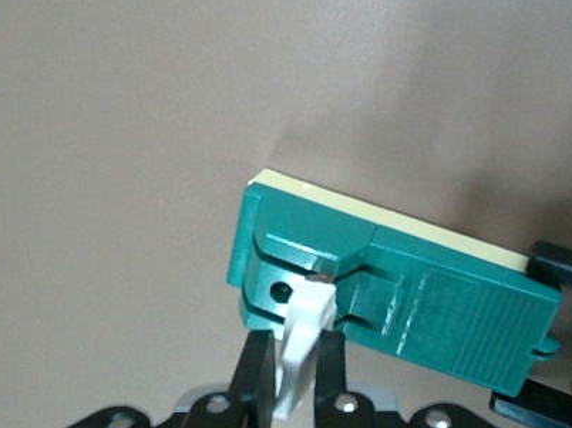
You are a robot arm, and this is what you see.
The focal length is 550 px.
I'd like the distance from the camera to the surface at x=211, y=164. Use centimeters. 23.4 cm
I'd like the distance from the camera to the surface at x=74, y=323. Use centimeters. 28.5 cm
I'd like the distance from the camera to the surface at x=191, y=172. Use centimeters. 23.8 cm
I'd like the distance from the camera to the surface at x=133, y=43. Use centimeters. 22.8 cm
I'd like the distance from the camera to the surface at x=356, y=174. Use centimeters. 21.5 cm
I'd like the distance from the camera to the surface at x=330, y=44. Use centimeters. 20.2 cm
